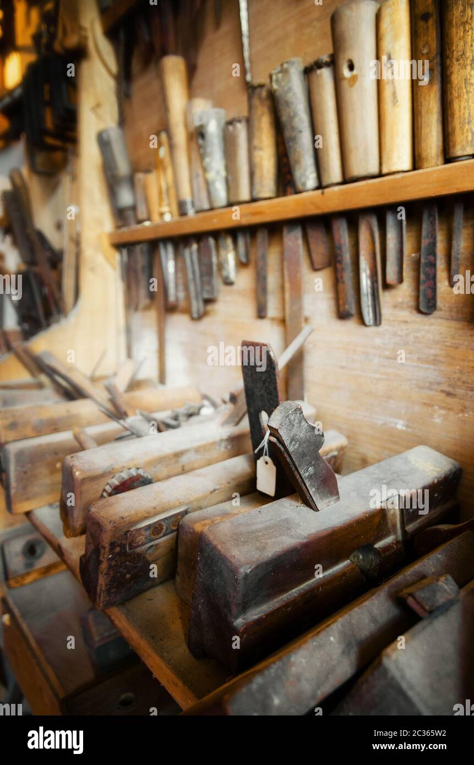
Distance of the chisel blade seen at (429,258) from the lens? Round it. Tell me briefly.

18in or so.

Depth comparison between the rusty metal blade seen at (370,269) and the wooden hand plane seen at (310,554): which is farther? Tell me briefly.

I think the rusty metal blade.

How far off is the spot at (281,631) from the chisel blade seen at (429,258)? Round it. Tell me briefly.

I get 12in.

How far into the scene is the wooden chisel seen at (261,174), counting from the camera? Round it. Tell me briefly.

Its depth is about 21in.

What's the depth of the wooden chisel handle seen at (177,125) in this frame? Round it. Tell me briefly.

I'd say 25in.

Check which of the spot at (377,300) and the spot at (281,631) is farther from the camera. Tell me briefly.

The spot at (377,300) is farther.

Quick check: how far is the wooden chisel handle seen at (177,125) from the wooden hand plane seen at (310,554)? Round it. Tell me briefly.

Around 21in, point to point.

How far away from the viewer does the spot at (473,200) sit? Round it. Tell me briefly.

Depth: 16in.

